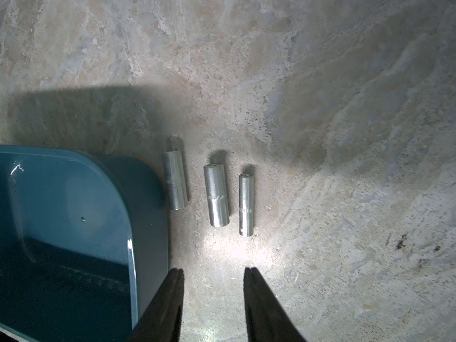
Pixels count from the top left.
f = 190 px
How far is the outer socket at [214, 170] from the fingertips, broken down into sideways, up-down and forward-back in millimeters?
right: 3 mm, up: 21 mm and forward: 70 mm
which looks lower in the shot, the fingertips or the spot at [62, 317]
the spot at [62, 317]
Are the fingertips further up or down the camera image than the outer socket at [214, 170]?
down
